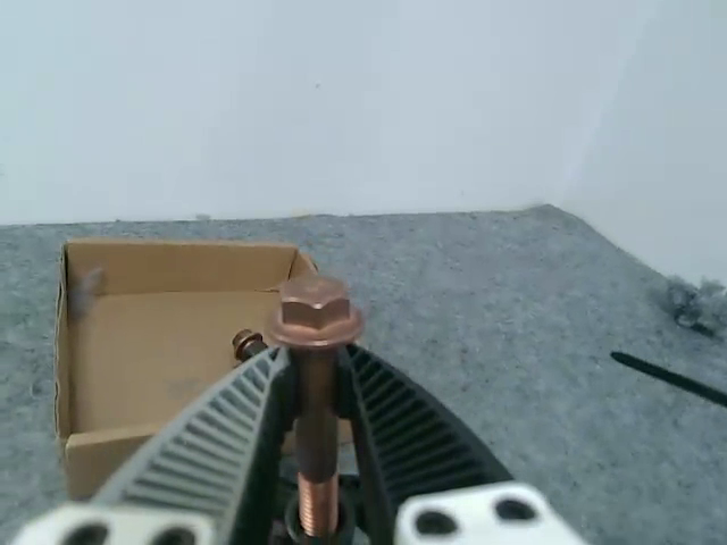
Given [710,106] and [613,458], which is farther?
[710,106]

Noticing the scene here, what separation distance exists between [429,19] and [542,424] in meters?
0.366

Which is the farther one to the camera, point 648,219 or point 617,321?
point 648,219

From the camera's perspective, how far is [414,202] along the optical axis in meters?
0.604

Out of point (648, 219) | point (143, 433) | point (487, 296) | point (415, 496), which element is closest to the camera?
point (415, 496)

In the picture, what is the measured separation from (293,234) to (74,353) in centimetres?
21.5

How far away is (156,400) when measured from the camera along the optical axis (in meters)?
0.270

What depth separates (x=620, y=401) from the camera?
1.200 ft

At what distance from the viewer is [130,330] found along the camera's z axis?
30.7 cm

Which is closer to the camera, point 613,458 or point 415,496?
point 415,496

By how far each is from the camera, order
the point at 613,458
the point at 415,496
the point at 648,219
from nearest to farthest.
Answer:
the point at 415,496 < the point at 613,458 < the point at 648,219

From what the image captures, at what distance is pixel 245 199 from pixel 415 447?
42.4 centimetres

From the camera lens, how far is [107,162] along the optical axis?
1.312 feet

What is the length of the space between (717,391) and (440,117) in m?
0.358

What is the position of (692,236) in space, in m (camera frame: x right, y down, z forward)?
(0.374, -0.044, 0.579)

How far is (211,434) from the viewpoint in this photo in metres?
0.089

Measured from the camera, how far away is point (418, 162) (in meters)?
0.570

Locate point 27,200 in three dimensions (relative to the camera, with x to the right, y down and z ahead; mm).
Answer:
(-249, -56, 385)

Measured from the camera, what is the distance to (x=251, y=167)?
1.533 ft

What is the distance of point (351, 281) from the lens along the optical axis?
416mm

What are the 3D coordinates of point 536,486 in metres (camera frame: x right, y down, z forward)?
(0.095, 0.114, 0.278)

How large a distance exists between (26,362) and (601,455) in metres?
0.330

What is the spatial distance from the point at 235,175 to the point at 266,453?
0.405 m
